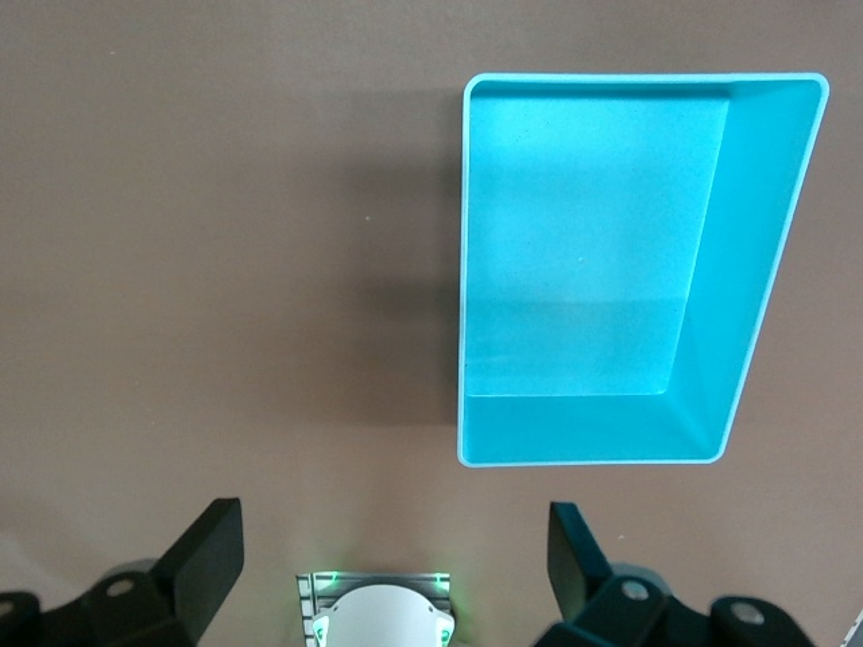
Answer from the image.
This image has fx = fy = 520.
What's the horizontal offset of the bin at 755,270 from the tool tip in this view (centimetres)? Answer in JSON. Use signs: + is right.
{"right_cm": 26.7}
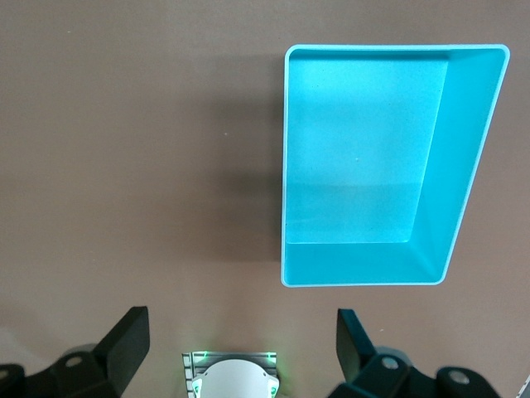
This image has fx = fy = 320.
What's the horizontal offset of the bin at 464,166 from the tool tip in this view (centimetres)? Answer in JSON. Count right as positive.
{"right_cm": 26.7}
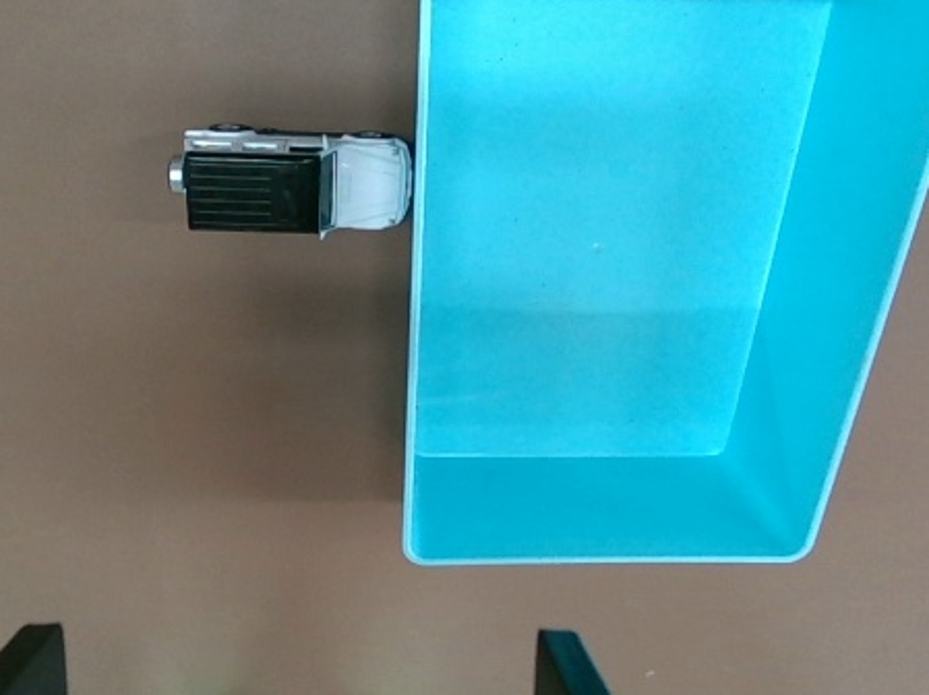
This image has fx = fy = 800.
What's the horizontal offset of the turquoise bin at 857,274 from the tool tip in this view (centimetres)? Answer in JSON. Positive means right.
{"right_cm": 27.1}
